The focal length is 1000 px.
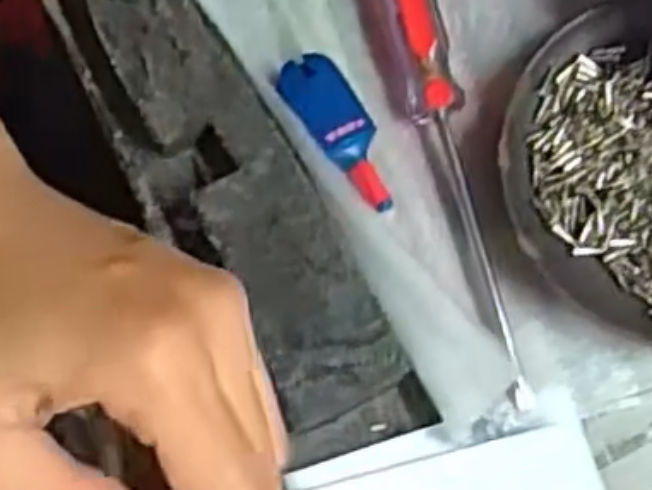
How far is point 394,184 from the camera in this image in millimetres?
332

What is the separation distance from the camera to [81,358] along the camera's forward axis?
0.212 m

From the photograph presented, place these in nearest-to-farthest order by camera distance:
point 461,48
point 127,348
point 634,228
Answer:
point 127,348, point 634,228, point 461,48

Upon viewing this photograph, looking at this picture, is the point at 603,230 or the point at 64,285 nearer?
the point at 64,285

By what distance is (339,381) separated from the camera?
1.013ft

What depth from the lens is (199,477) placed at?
0.724 ft

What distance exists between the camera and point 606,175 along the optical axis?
0.317 meters

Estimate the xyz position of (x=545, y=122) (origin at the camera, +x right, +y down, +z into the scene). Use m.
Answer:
(0.072, -0.040, 0.324)

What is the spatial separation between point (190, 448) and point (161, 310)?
30 millimetres

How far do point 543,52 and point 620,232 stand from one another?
0.065 meters

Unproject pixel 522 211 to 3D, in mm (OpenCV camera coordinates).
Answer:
(63, -11, 316)

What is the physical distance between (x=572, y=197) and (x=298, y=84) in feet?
0.320

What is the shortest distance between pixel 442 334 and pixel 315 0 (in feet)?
0.424

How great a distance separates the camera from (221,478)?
0.221 metres

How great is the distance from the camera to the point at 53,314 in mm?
217

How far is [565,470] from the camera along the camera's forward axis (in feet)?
1.025

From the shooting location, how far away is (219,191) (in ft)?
1.041

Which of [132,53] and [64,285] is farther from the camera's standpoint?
[132,53]

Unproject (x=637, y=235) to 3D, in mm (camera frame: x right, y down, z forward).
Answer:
(99, -3, 314)

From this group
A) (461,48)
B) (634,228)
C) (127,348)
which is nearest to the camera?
(127,348)

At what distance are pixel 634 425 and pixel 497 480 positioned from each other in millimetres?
47

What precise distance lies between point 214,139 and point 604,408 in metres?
0.152

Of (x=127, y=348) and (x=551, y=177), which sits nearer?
(x=127, y=348)
